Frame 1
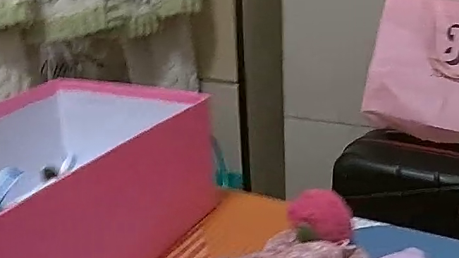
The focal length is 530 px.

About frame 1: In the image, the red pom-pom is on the right.
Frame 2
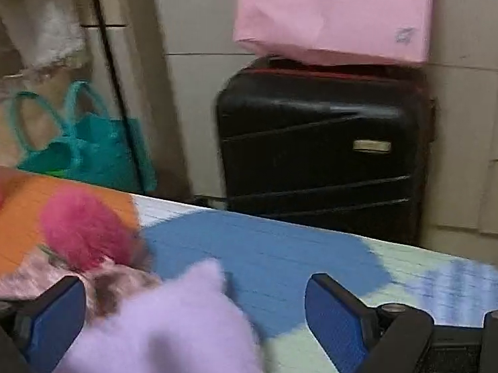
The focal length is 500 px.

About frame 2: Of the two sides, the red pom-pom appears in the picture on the left.
